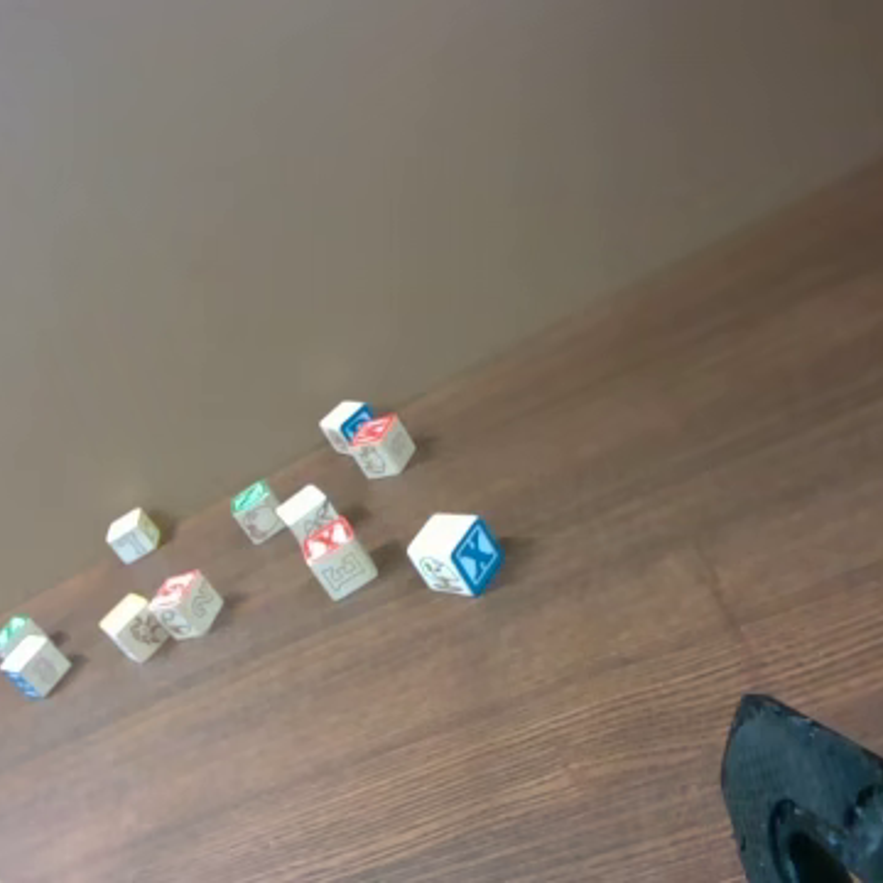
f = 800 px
Please say if the small wooden cube at <187, 602> is on the left or right of the tool. Answer in JSON.
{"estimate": "left"}
Along the gripper's pointing direction, how far is the fingertip plane from the small wooden cube at <187, 602>, in inches? Answer in JSON.
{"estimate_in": 13.9}
